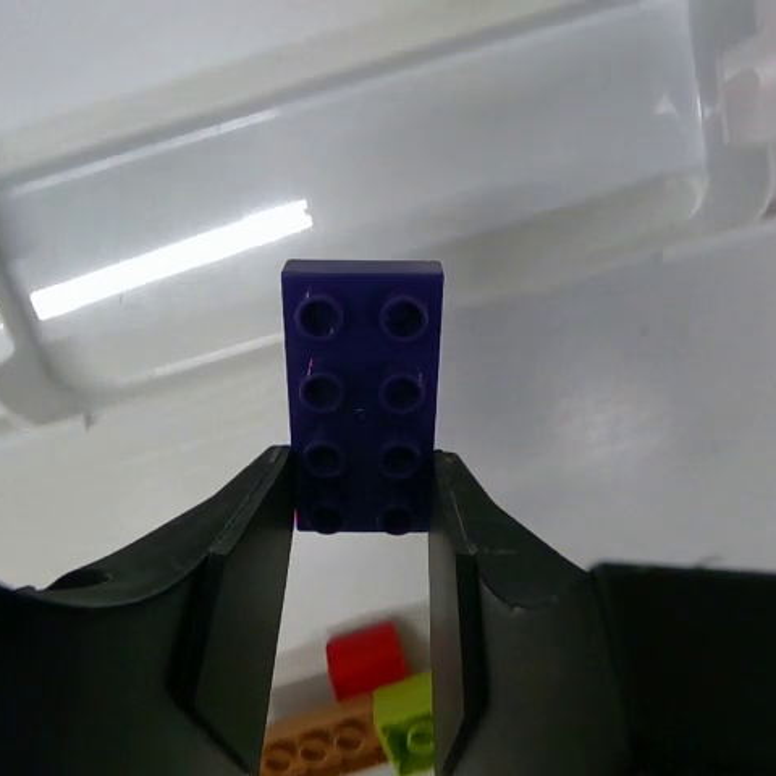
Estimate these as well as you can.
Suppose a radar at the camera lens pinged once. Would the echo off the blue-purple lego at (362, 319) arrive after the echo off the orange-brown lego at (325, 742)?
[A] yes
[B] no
B
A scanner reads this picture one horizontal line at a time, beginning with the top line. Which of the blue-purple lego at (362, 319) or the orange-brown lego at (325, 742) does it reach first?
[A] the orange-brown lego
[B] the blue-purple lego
B
